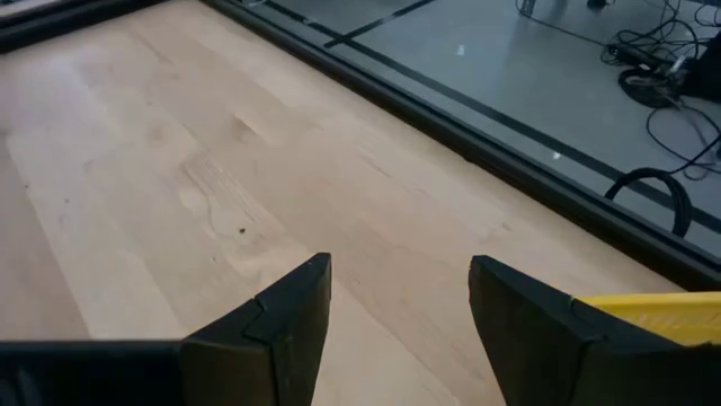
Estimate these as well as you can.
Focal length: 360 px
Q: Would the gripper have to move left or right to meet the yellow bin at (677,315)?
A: right
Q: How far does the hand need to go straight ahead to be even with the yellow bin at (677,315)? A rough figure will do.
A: 5 cm
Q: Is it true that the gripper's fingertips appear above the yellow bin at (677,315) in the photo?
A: yes
